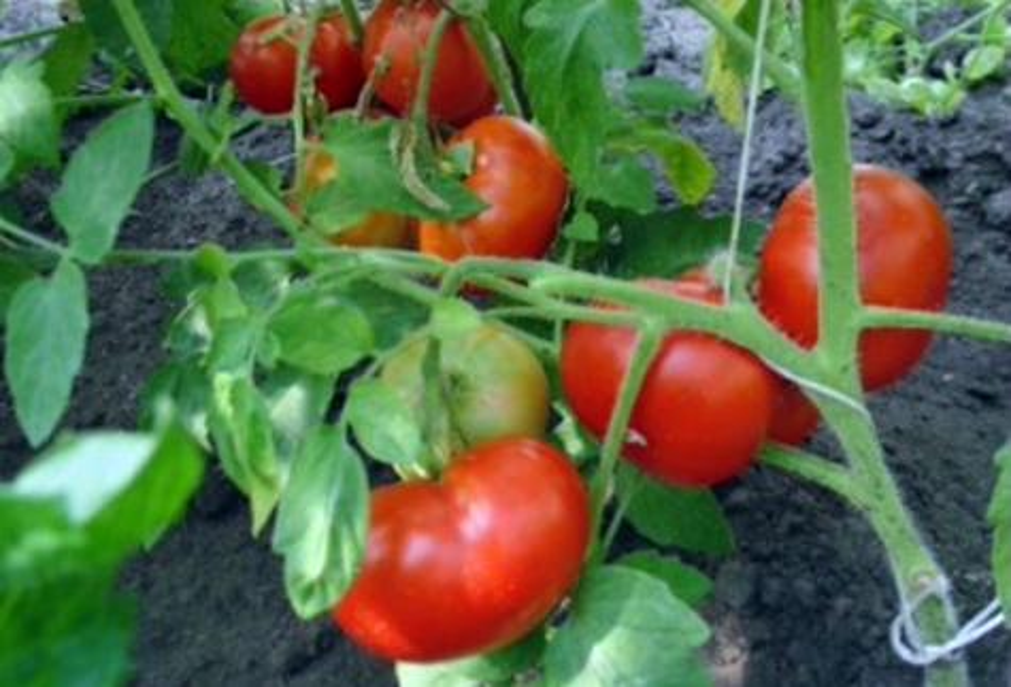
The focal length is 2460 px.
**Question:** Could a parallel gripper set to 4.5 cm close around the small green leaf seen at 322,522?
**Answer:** Yes.

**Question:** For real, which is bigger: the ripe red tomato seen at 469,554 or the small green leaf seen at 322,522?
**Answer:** The ripe red tomato.

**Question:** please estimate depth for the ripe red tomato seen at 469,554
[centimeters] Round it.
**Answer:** 74 cm.

